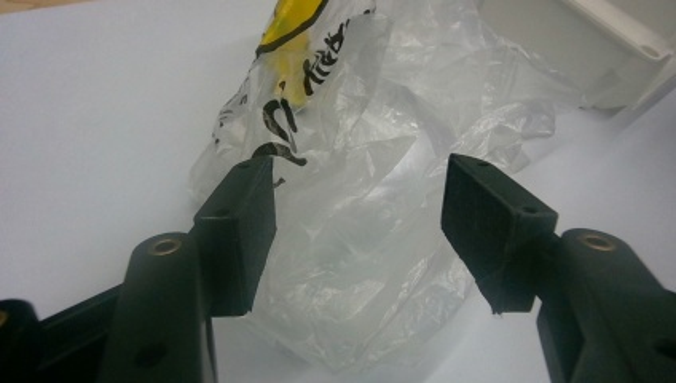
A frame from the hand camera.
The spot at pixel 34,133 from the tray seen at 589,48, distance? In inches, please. 18.3 inches
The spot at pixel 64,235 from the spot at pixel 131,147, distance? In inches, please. 2.8 inches
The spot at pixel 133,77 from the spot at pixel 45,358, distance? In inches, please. 10.7 inches
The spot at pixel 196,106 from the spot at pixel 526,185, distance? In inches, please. 11.2 inches
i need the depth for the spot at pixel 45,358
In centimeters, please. 6.2 centimeters
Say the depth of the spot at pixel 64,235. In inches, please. 8.1 inches
